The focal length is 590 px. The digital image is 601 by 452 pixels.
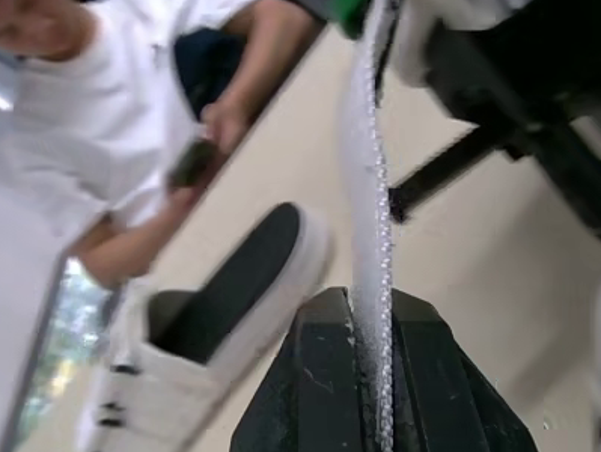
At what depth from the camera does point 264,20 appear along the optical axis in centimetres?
98.3

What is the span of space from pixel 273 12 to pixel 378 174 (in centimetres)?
98.0

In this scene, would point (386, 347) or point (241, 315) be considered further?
point (241, 315)

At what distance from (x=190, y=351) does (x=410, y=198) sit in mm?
229

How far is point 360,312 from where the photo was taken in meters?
0.074

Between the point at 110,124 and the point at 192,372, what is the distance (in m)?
0.744

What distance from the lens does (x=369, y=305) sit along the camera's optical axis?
72 millimetres

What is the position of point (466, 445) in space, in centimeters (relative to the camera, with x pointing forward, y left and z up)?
(5.9, -1.7, -2.2)

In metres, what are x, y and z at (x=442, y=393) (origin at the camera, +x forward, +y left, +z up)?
(0.064, -0.016, -0.019)

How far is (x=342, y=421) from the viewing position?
0.061 metres

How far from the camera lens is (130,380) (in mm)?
336

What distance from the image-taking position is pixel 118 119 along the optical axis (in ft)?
3.254

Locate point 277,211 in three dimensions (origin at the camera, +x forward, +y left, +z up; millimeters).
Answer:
(377, 14, 9)

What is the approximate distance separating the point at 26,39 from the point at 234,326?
2.619ft

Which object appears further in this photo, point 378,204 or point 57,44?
point 57,44

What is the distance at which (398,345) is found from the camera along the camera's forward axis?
0.072 metres

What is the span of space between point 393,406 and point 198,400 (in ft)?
0.972

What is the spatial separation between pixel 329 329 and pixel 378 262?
0.037 ft

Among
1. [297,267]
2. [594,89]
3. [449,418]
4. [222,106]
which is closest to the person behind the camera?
[449,418]

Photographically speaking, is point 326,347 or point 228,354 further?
point 228,354

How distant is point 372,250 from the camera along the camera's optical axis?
0.230 ft

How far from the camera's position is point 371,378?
6.9cm

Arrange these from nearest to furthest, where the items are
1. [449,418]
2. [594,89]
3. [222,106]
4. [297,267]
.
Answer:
[449,418], [594,89], [297,267], [222,106]
